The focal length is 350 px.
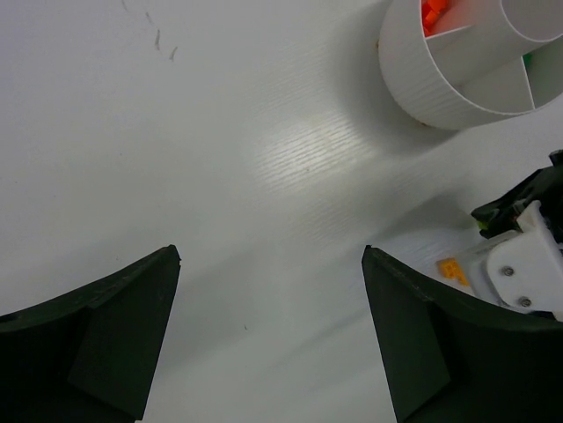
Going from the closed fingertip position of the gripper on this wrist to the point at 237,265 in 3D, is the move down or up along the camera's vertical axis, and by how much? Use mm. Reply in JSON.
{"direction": "down", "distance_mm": 32}

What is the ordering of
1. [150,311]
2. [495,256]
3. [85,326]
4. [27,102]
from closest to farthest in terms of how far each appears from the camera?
[85,326] → [150,311] → [495,256] → [27,102]

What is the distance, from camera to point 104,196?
0.995ft

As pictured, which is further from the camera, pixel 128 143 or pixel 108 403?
pixel 128 143

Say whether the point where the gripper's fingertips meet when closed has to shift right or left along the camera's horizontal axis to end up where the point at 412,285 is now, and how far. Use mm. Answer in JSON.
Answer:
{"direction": "right", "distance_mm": 43}

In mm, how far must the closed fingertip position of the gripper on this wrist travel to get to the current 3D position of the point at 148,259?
49

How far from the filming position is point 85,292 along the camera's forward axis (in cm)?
9.4

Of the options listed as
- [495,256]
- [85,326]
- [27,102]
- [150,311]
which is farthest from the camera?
[27,102]

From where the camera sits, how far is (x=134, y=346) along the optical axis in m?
0.106

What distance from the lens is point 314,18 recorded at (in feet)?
1.066

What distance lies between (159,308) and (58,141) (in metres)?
0.245

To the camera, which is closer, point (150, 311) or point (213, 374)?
point (150, 311)

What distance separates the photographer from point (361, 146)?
0.338m

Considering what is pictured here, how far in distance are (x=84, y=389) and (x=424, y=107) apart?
0.294m

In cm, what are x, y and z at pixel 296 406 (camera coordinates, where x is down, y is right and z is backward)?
(19.4, 1.1, -34.0)

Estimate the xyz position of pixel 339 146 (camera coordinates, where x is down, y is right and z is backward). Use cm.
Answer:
(-6.3, 5.3, -33.5)

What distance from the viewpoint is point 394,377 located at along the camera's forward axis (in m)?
0.111

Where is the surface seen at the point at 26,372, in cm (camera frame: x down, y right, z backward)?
(2.9, -4.7, -6.2)

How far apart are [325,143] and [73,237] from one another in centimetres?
24.4

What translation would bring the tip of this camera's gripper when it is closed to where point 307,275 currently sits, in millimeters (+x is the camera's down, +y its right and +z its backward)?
(44, 29, -187)

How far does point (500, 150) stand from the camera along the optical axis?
0.364 m

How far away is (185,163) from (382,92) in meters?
0.203

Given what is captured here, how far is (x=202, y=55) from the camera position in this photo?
1.019ft

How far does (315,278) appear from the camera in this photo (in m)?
0.337

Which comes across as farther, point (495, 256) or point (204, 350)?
point (204, 350)

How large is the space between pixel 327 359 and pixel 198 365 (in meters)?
0.126

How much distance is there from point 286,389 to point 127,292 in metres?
0.284
